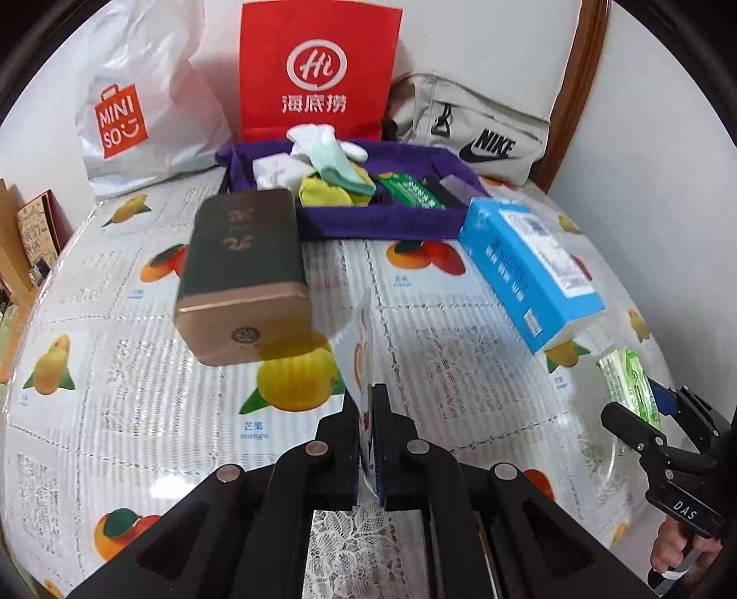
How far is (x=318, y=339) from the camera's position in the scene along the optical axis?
0.201m

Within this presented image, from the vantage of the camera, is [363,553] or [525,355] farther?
[525,355]

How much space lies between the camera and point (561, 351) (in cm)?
23.0

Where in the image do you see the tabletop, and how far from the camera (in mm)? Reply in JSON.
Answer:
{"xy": [138, 392], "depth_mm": 149}

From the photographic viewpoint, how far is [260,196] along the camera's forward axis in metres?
0.194

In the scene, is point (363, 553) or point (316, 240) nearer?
point (363, 553)

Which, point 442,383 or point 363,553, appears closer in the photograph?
point 363,553

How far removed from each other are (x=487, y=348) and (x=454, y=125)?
0.389 metres

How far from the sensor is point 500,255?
0.239 m

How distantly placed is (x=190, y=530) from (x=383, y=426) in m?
0.064

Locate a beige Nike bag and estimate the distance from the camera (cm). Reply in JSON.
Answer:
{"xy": [479, 138], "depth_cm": 39.0}

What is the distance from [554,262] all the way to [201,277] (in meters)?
0.280

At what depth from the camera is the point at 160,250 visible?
230 millimetres

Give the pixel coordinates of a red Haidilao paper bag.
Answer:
(318, 69)

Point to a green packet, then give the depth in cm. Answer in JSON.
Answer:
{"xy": [410, 189], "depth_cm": 33.8}

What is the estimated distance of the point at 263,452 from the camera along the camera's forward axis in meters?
0.147

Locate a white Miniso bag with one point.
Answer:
[138, 106]

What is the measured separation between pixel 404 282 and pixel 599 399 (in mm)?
232

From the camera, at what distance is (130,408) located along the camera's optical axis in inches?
5.52

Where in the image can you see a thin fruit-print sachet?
(362, 369)

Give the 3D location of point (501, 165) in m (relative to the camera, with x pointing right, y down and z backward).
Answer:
(0.261, -0.293, -0.433)

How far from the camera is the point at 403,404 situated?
0.594ft

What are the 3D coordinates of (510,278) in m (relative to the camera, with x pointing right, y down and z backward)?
(0.134, -0.038, -0.233)
